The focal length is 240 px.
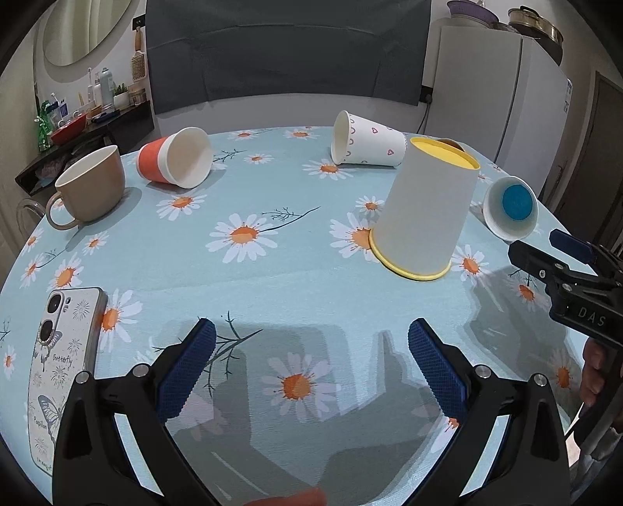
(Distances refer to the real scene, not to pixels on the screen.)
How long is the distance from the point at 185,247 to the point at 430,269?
0.199 m

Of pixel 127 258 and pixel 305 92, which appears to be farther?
pixel 305 92

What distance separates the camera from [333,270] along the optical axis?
17.5 centimetres

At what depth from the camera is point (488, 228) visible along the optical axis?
231 millimetres

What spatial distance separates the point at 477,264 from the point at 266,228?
0.657 feet

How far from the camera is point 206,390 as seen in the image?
10.7 centimetres

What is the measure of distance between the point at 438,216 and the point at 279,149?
0.898 feet

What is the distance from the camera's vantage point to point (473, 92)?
0.615 meters

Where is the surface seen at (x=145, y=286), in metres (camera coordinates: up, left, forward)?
(-0.025, 0.128, 0.152)

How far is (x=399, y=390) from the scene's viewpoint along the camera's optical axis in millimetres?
113

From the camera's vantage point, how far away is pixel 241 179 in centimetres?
26.6

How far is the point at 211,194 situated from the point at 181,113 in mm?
818

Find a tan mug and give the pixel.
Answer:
(91,187)

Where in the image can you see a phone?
(62, 362)

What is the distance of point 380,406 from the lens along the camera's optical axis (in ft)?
0.351

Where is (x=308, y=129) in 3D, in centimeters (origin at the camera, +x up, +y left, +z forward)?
(24.4, 0.5, 42.6)

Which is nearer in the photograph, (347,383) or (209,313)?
(347,383)

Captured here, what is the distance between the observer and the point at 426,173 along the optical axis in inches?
5.14

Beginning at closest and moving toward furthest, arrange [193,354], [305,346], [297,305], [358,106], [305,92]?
[193,354], [305,346], [297,305], [305,92], [358,106]
